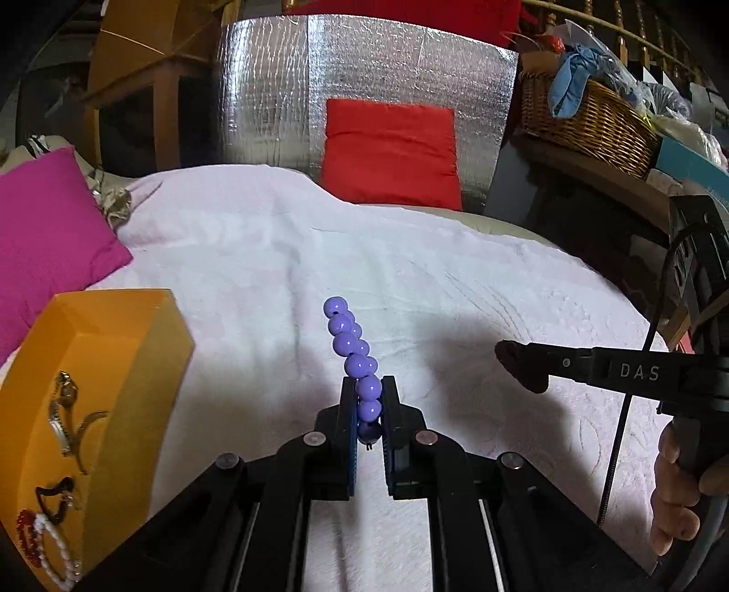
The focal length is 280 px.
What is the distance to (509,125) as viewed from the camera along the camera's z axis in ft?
2.325

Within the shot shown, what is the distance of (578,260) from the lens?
497 millimetres

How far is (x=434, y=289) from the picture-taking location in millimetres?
320

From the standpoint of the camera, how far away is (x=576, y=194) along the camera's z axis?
28.59 inches

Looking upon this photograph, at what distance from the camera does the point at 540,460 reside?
6.39 inches

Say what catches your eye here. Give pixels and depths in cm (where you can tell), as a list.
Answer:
- magenta cushion (50, 232)
- pale pink blanket (319, 255): 36.4 cm
- purple bead bracelet (353, 353)
- red bead bracelet (25, 538)
- white bead bracelet (57, 551)
- metal watch (64, 410)

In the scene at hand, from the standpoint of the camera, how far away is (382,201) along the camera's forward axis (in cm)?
67.1

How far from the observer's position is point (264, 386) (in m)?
0.203

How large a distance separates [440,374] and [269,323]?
16.3 centimetres

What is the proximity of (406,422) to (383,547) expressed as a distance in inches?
4.23

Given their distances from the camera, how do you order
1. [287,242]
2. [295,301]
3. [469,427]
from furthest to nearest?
1. [287,242]
2. [295,301]
3. [469,427]

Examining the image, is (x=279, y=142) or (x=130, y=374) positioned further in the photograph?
(x=279, y=142)

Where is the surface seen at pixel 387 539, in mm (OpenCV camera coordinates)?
(13, 134, 125)

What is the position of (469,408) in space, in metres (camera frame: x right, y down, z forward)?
(0.082, 0.074, 0.199)

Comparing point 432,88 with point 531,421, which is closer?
point 531,421

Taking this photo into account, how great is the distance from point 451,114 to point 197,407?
3.243 ft

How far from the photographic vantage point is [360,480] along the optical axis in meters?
0.154

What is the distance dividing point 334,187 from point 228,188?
288mm
